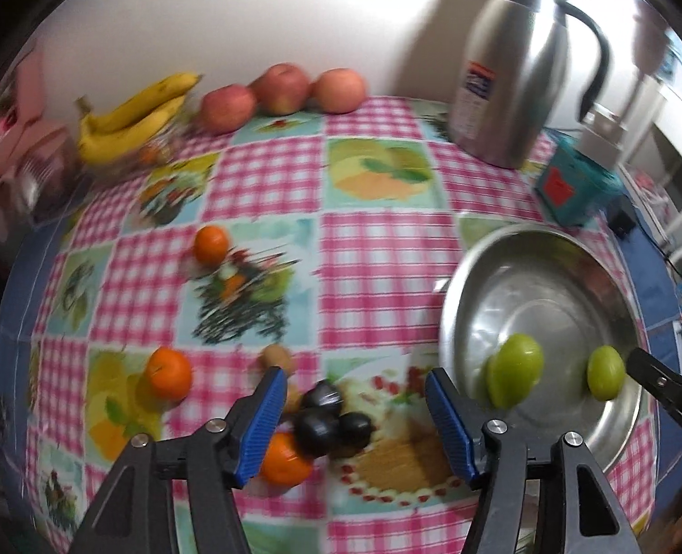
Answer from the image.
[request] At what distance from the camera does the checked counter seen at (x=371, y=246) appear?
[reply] about 23.2 centimeters
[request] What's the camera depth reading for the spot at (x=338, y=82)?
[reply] about 29.5 centimeters
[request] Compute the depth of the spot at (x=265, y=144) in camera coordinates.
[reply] about 30.4 centimeters
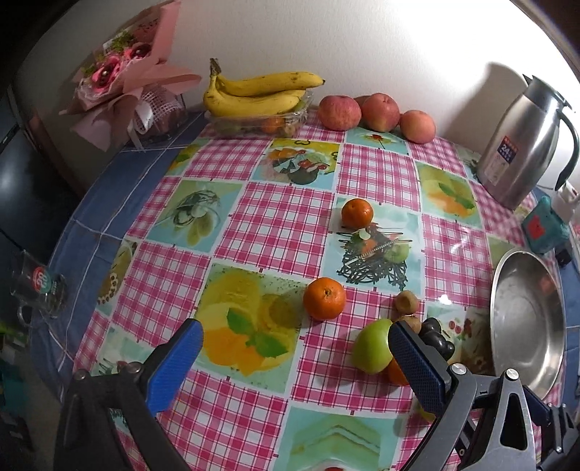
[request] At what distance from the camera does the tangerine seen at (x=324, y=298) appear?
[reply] about 19.1 centimeters
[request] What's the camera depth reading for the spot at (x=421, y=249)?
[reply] about 24.3 centimeters
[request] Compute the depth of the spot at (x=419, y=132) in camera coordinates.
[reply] about 31.9 centimeters
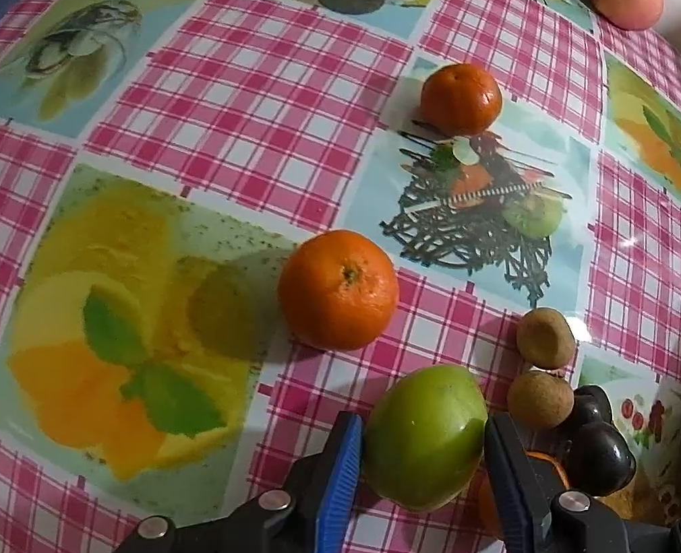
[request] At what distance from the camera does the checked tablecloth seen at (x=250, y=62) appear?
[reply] about 18.3 centimeters
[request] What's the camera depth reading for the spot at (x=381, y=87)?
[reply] about 19.0 centimeters
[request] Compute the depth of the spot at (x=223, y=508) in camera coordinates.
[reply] about 12.7 centimeters
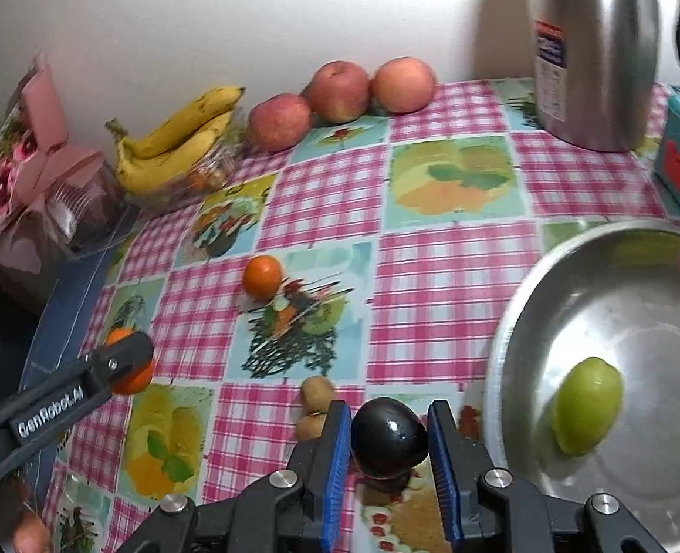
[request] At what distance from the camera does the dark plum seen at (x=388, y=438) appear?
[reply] about 11.1 centimeters
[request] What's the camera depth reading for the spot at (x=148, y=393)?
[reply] about 30.0 centimeters
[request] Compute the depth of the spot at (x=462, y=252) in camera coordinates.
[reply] about 25.4 centimeters
